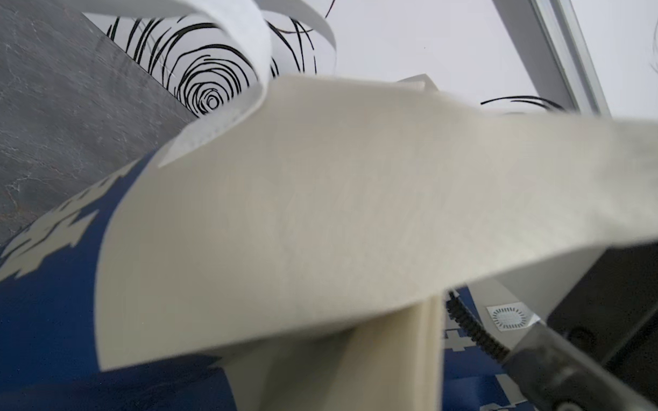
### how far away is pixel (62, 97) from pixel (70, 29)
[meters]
My estimate is 0.11 m.

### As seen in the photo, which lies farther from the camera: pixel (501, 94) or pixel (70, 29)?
That would be pixel (501, 94).

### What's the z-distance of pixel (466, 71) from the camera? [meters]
The camera is 0.59 m from pixel (466, 71).

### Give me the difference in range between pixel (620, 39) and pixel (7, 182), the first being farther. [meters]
The gap is 0.34 m.

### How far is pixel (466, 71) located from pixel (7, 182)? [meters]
~0.58 m

